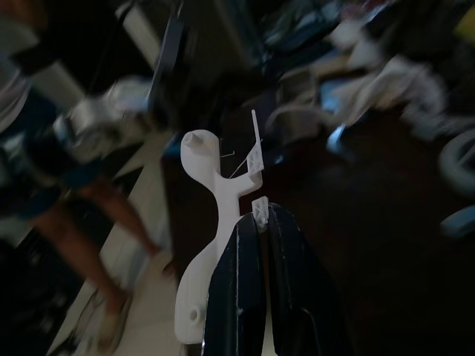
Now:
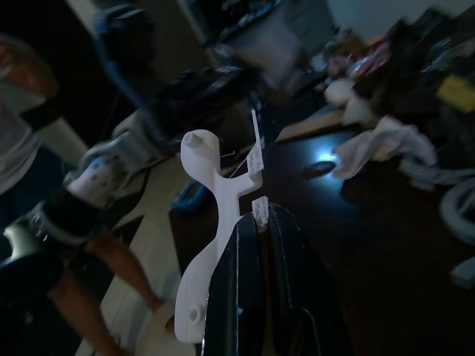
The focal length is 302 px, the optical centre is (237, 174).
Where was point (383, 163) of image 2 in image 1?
[385, 112]
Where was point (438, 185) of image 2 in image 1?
[440, 135]
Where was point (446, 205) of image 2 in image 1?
[446, 156]
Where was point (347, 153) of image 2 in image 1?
[347, 98]
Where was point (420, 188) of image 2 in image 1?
[421, 138]
